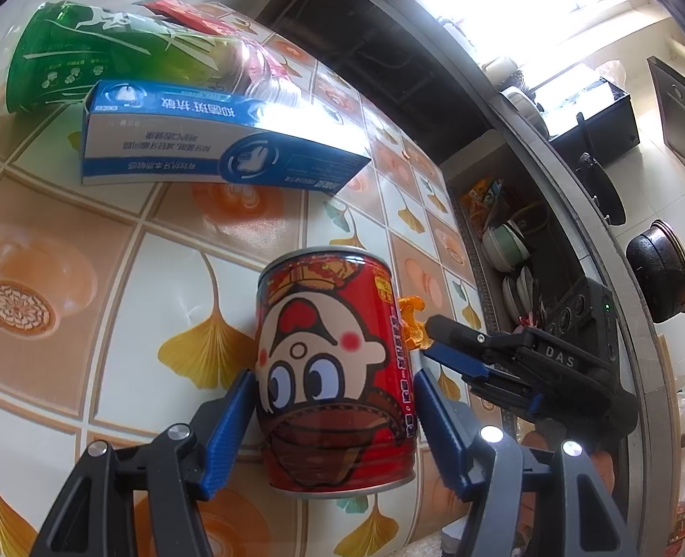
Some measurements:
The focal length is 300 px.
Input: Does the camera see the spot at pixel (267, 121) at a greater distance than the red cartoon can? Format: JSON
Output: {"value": true}
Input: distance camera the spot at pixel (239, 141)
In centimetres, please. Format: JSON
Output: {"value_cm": 14.5}
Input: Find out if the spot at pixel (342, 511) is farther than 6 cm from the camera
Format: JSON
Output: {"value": true}
